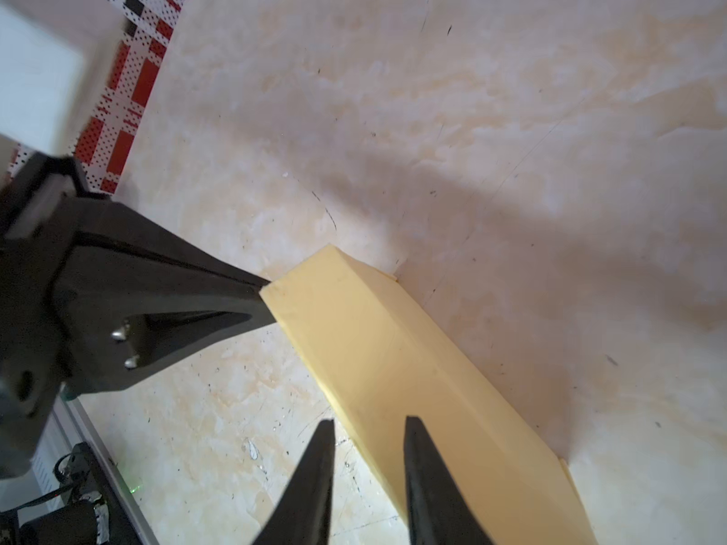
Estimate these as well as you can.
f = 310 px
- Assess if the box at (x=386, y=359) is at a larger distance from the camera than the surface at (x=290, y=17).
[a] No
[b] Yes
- a
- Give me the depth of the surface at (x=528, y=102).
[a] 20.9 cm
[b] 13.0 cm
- a
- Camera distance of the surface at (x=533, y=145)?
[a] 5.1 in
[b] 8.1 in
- b
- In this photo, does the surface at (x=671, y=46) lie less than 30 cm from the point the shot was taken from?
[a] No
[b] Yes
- b
